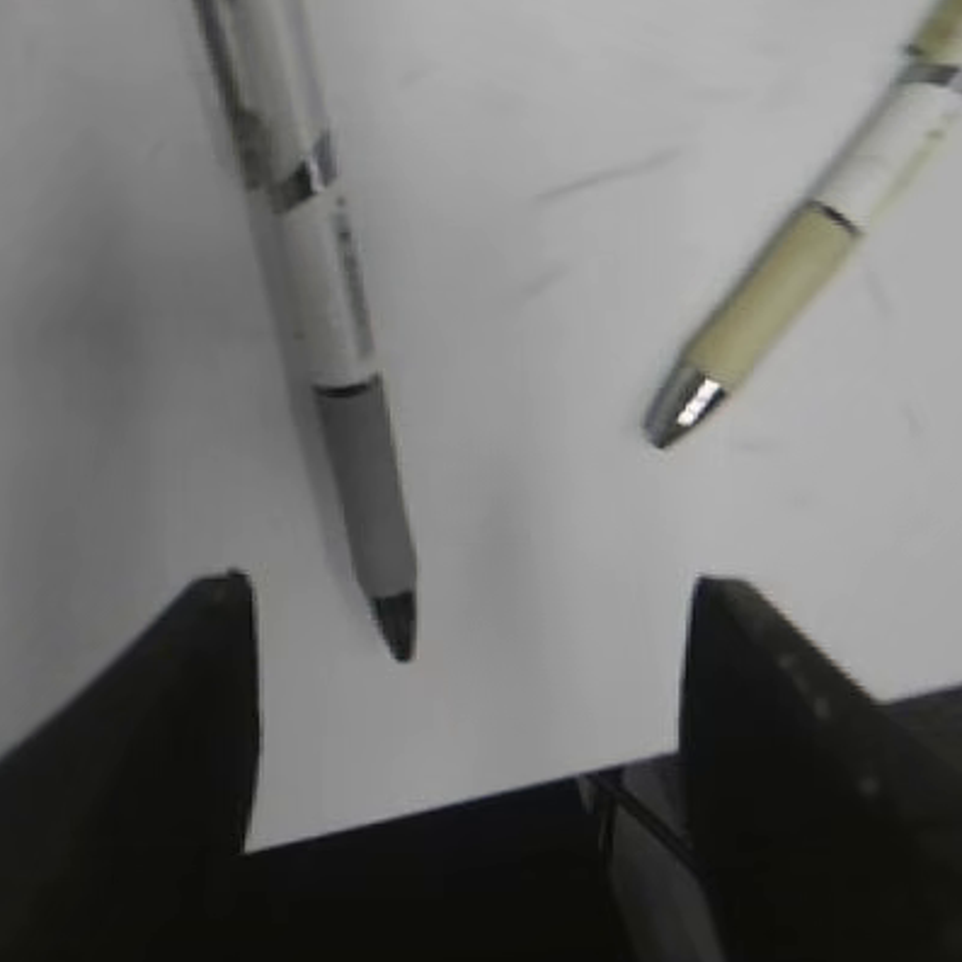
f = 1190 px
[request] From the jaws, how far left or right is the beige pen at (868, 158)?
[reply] right by 7.9 cm
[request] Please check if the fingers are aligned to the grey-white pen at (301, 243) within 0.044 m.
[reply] yep
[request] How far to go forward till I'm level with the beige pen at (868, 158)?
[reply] 13.2 cm
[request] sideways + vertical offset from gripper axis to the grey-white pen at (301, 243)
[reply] left by 2.7 cm, then up by 2.0 cm
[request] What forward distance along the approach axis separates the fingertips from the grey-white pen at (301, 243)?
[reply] 9.1 cm
